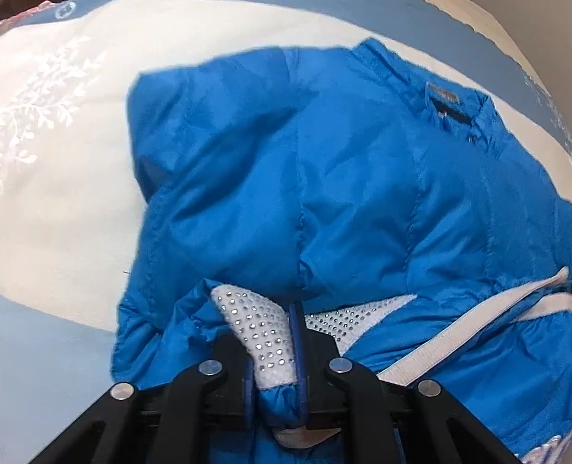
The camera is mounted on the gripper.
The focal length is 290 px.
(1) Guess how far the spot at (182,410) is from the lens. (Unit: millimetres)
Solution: About 57 millimetres
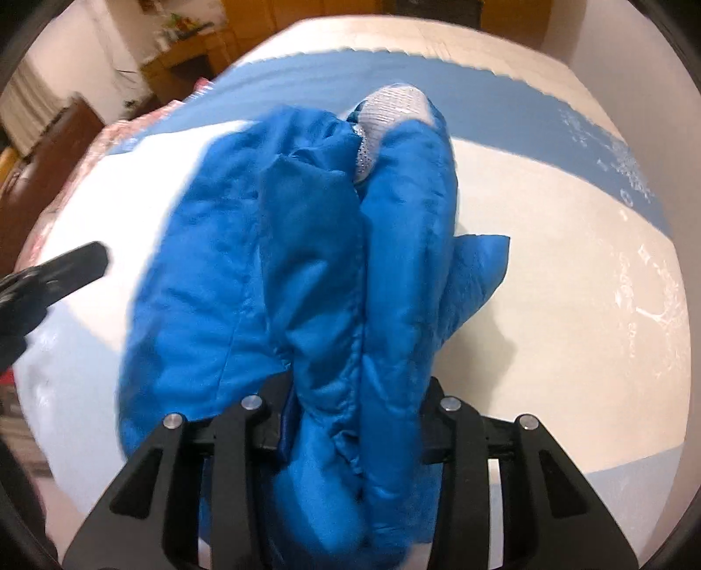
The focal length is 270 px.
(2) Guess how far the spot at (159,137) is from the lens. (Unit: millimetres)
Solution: About 343 millimetres
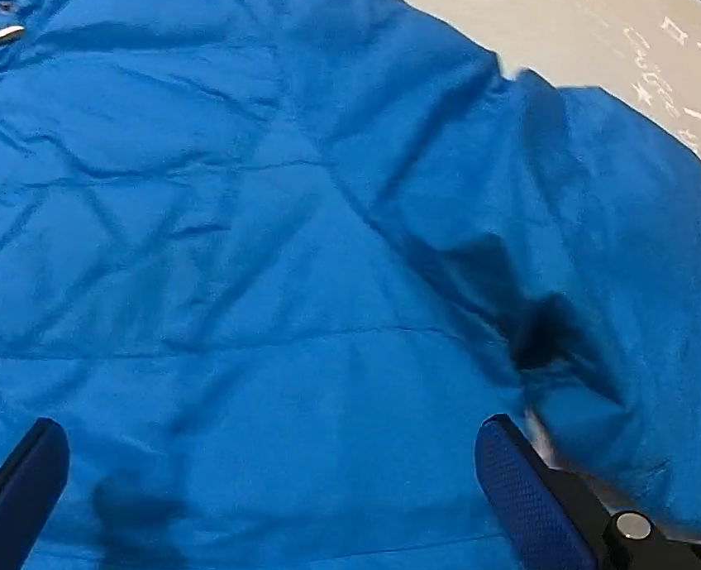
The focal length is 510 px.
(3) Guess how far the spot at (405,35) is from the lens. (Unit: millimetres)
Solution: About 207 millimetres
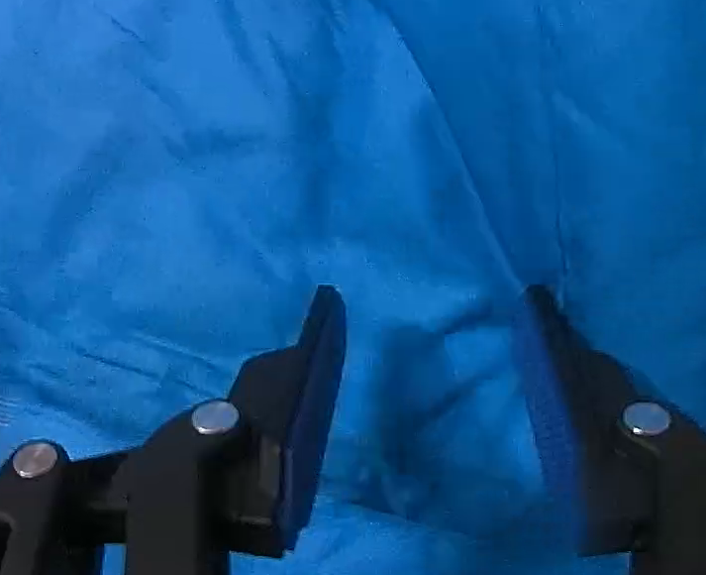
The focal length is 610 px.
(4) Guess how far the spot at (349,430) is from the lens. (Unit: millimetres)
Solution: About 149 millimetres
